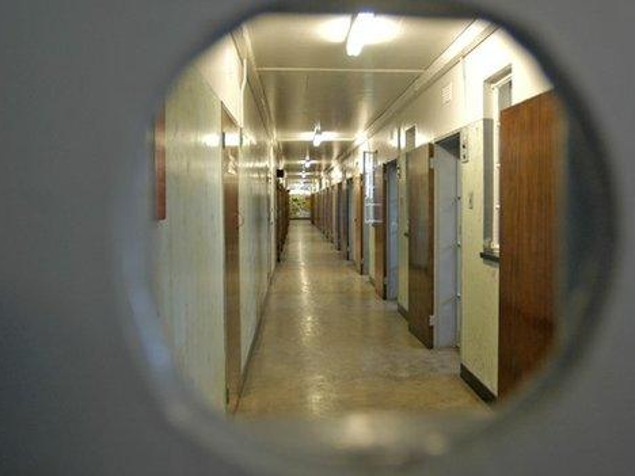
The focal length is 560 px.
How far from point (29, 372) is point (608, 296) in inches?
39.4

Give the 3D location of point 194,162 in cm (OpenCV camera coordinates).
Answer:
(-52, -32, 238)

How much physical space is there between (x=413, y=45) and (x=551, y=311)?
2520 millimetres

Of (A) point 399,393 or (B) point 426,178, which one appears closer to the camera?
(A) point 399,393

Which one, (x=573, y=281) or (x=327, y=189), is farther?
(x=327, y=189)

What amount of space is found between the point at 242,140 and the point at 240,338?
159 cm

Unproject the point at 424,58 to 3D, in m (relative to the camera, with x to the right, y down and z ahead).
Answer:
(0.89, -1.49, 4.66)

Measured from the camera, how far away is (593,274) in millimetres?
1041

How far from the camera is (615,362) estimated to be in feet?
3.17

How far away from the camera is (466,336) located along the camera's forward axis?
168 inches

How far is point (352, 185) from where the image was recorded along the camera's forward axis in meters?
12.3

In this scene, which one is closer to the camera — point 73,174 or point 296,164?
point 73,174

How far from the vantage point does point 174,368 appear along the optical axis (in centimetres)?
106

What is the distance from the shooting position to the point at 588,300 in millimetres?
1038

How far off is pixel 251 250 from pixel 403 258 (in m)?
2.25

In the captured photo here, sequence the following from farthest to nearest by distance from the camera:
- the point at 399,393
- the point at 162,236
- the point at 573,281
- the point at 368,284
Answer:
1. the point at 368,284
2. the point at 399,393
3. the point at 162,236
4. the point at 573,281

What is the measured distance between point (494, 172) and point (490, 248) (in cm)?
53

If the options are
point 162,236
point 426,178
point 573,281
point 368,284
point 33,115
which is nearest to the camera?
point 33,115

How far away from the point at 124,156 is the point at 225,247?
252cm

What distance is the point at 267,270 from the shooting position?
836 cm

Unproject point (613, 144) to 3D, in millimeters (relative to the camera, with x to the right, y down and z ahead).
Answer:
(511, -161, 954)

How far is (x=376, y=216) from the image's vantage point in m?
8.31

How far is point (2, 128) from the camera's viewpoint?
919 mm
